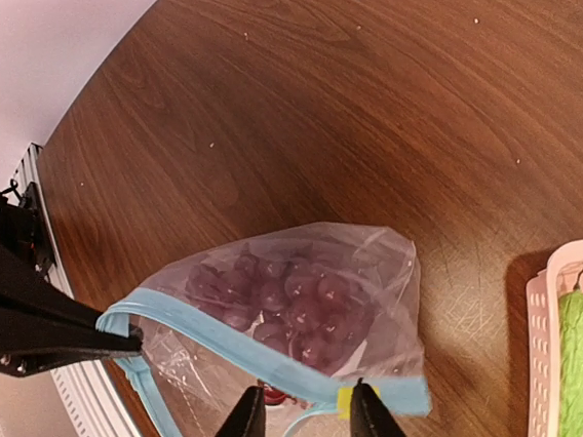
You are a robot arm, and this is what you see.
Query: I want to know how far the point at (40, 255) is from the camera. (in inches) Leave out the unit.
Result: 17.7
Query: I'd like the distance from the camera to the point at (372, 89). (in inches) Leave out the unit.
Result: 11.9
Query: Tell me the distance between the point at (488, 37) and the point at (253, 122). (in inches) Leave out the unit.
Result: 10.0
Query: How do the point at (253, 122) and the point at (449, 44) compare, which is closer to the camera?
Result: point at (449, 44)
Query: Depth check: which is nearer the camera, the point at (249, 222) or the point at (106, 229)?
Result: point at (249, 222)
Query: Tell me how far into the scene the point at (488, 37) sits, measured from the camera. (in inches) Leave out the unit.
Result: 10.5
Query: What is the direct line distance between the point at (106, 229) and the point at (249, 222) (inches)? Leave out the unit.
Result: 8.6
